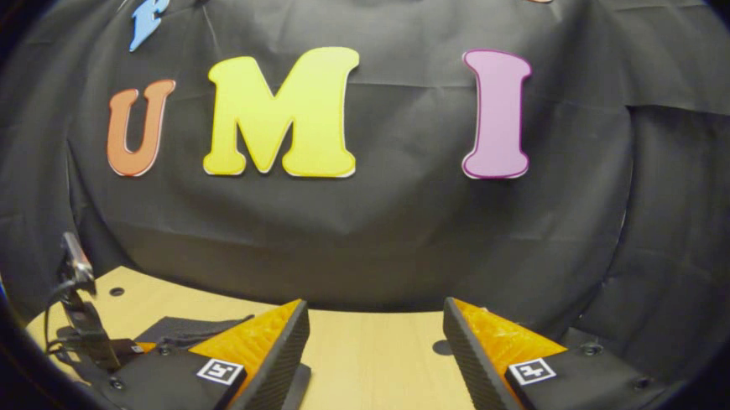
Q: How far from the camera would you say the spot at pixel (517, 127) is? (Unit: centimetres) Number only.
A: 48.7
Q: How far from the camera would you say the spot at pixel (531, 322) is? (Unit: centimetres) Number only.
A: 65.6
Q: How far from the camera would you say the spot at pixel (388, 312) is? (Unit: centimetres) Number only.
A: 64.9
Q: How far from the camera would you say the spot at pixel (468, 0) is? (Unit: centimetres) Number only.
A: 45.9
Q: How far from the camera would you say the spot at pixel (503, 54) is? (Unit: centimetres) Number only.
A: 43.5
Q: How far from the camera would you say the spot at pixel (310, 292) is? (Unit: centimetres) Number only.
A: 63.3
